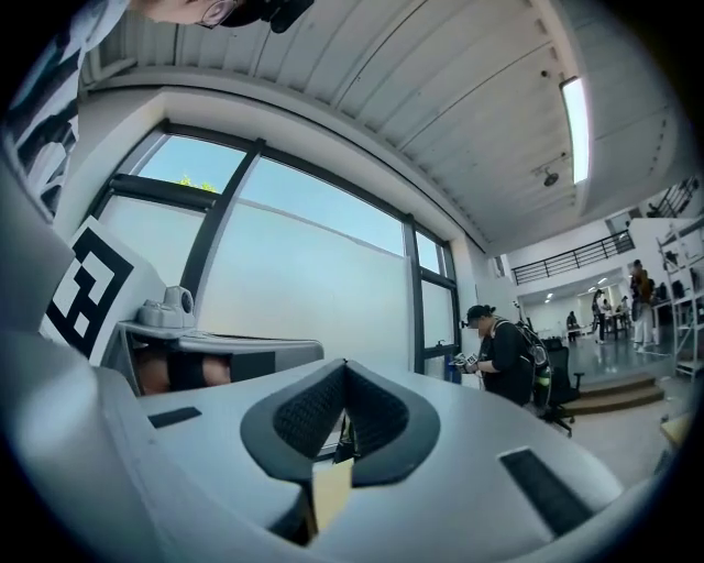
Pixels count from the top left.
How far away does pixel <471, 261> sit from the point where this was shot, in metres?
1.936 metres.
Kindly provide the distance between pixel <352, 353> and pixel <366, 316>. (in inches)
11.7 inches.
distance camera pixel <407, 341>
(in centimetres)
141.1 centimetres.
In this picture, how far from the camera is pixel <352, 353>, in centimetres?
109.6 centimetres.
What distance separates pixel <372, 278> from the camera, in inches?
53.1 inches.
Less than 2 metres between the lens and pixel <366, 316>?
Yes.
